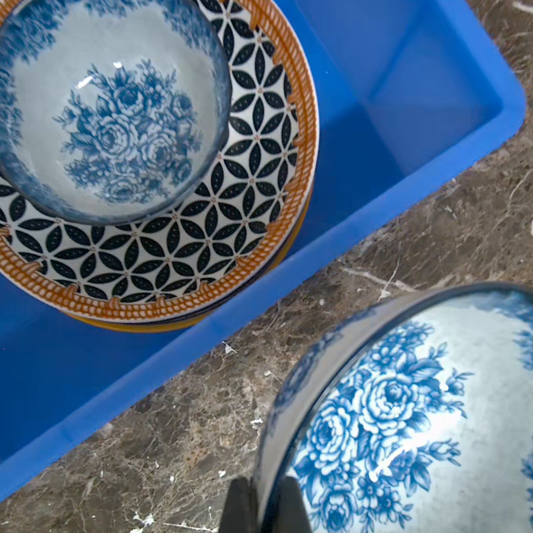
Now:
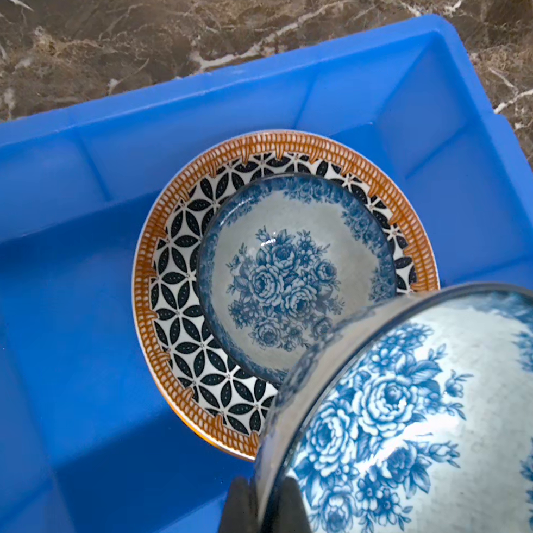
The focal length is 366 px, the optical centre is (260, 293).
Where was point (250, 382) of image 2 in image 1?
[120, 251]
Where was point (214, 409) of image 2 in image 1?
[67, 280]
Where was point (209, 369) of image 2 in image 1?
[67, 243]
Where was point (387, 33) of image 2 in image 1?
out of view
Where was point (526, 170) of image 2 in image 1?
out of view
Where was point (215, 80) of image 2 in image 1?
out of view
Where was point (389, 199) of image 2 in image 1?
out of view
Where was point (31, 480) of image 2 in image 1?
out of view
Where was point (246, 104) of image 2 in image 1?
out of view
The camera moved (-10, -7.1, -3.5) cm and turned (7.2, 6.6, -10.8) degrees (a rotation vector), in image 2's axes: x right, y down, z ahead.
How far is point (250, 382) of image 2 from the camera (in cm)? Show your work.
Match in image 1: (120, 251)
Lens distortion: small, but non-square pixels can throw off triangulation
Depth: about 24.9 cm
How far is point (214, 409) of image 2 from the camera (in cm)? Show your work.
Match in image 1: (67, 280)
Lens distortion: small, but non-square pixels can throw off triangulation
Depth: about 22.4 cm
